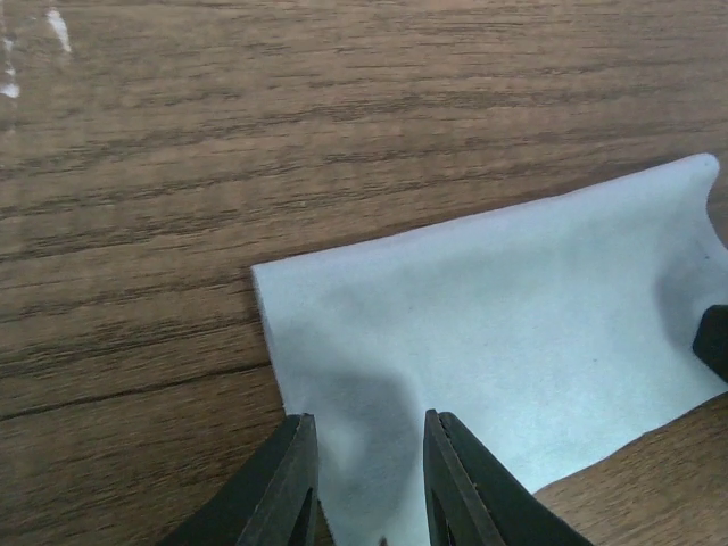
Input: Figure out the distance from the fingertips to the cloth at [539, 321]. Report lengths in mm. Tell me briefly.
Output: From the fingertips, the distance to the cloth at [539, 321] comes to 55 millimetres.
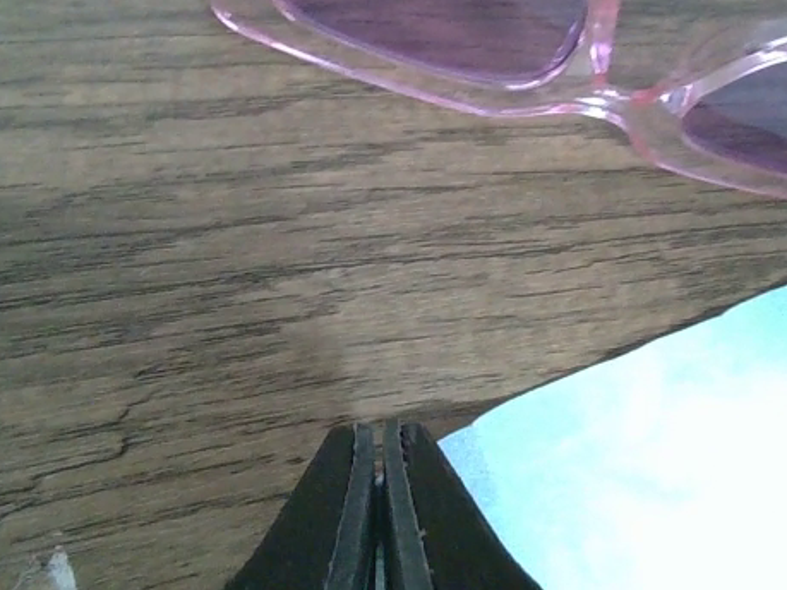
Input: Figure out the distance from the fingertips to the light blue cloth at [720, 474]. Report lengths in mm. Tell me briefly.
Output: From the fingertips, the distance to the light blue cloth at [720, 474] comes to 71 millimetres.
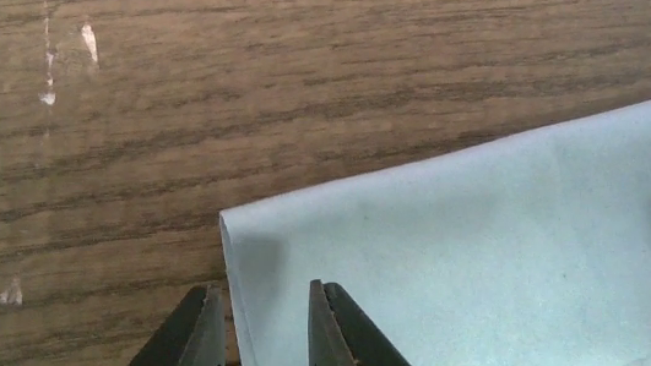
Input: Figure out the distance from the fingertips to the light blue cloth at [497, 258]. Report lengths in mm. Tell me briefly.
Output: From the fingertips, the distance to the light blue cloth at [497, 258] comes to 61 millimetres.
